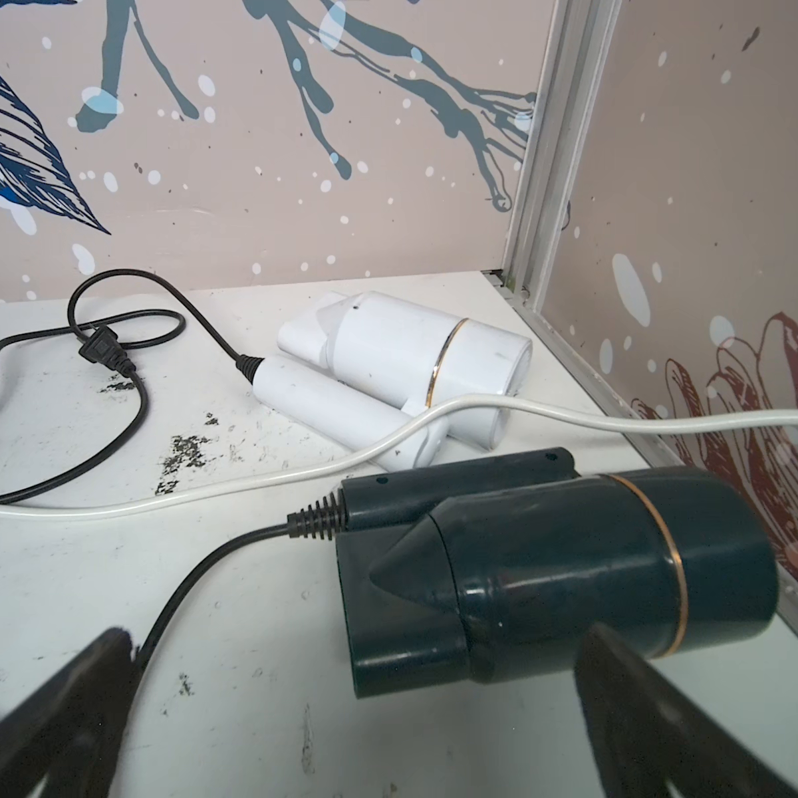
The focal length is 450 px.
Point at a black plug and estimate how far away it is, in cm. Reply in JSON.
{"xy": [100, 350], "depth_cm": 33.3}
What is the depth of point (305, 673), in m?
0.186
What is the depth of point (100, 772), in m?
0.083
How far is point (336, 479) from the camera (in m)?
0.263
